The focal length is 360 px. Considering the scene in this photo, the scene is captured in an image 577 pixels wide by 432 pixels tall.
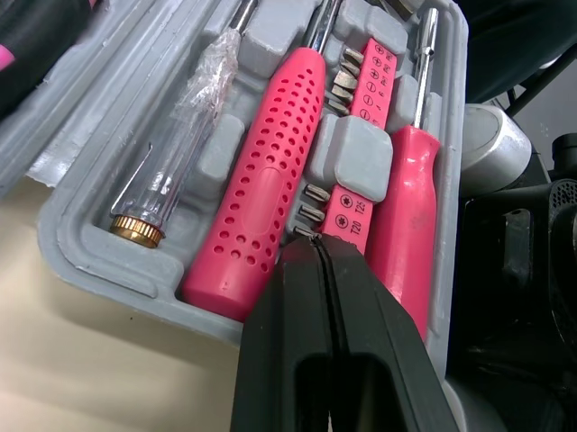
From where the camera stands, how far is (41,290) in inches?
3.39

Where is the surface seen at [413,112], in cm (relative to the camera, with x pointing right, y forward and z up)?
(5.0, 14.0, 4.1)

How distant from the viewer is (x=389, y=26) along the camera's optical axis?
5.90 inches

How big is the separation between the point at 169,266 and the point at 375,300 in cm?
5.0

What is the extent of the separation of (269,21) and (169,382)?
4.64 inches

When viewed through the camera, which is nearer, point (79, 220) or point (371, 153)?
point (79, 220)

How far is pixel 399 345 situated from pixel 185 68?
0.094 meters

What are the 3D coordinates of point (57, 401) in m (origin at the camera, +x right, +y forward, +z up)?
(-0.056, 0.085, -0.045)

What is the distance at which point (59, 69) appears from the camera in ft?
0.305

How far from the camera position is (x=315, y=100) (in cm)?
11.9

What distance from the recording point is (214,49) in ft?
0.366

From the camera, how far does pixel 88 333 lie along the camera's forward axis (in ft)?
0.290

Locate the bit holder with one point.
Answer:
(361, 136)

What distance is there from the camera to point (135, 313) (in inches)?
3.60

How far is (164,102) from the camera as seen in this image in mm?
99

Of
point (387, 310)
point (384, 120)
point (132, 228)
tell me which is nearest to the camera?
point (387, 310)

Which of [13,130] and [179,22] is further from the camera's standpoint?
[179,22]
